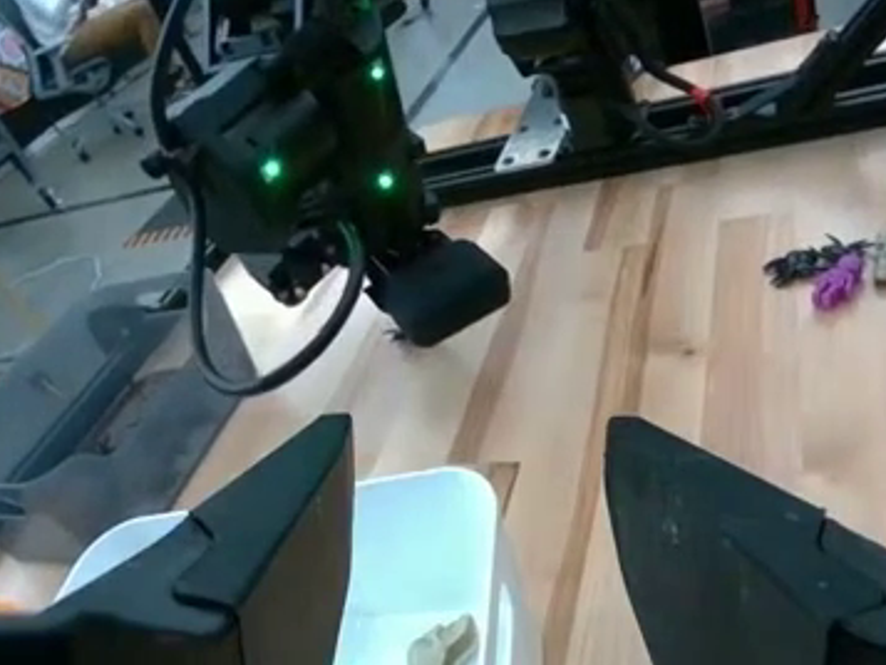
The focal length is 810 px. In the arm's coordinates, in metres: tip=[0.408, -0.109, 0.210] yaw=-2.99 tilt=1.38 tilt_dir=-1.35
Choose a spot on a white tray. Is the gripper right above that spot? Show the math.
White tray: at (428, 514)
Spot straight below the gripper: below the image
Offset right in the image ≈ -0.056 m
Offset up in the image ≈ 0.147 m
Image right, in the arm's axes = (cos(yaw), sin(yaw)) = (cos(-2.99), sin(-2.99)) = (-0.989, -0.151)
Image up, in the arm's axes = (-sin(yaw), cos(yaw)) = (0.151, -0.989)
Move = offset right · image right + offset up · image up = -0.056 · (-0.989, -0.151) + 0.147 · (0.151, -0.989) = (0.078, -0.137) m
Target = tip + move = (0.408, -0.109) + (0.078, -0.137) = (0.486, -0.246) m
Distance to move = √(0.078² + (-0.137)²) = 0.158 m
Lined up (within 0.02 m)? 0.158 ≥ 0.02, so no
